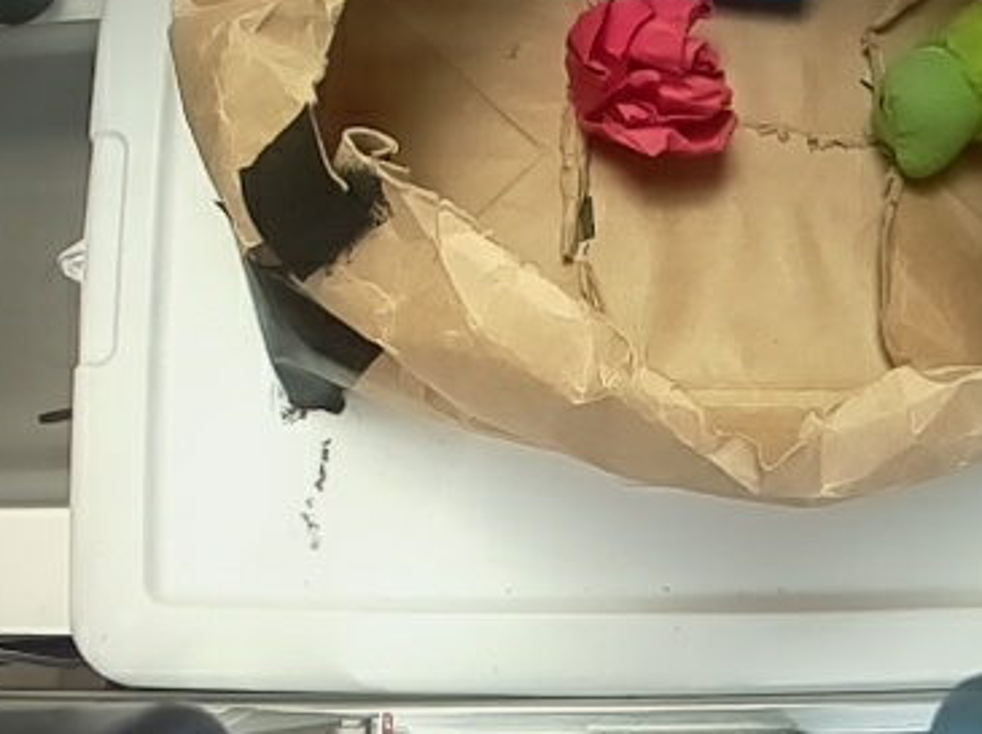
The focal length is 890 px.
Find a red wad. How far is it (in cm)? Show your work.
Position in the image: (652, 71)
Opposite edges: (568, 87), (723, 65)
Span in the image = sqrt((723 - 568)^2 + (87 - 65)^2) = 157 px
Real span: about 4.9 cm
Distance from the camera = focal length * real span / span in the image = 890 * 4.9 / 157 = 27.8 cm
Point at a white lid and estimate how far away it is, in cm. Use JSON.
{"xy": [633, 568], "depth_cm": 28.3}
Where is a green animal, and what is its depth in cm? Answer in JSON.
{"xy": [980, 65], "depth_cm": 26.7}
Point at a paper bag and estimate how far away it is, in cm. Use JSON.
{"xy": [555, 364], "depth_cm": 17.3}
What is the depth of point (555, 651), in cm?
28.0
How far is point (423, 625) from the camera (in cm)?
28.2
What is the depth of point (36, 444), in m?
0.302
